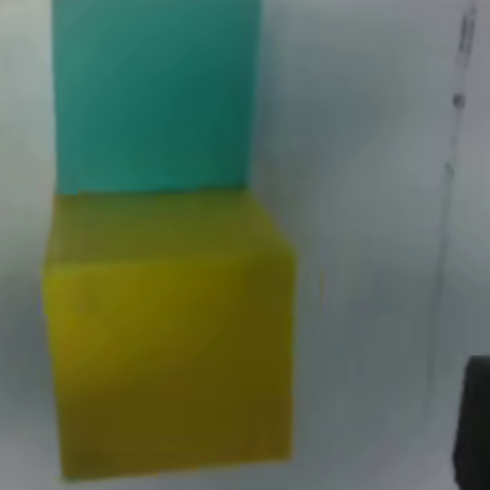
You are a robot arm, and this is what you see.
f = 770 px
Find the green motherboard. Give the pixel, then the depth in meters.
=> I don't see the green motherboard anywhere in the frame.
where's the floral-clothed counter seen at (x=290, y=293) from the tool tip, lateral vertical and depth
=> The camera can't see the floral-clothed counter from here.
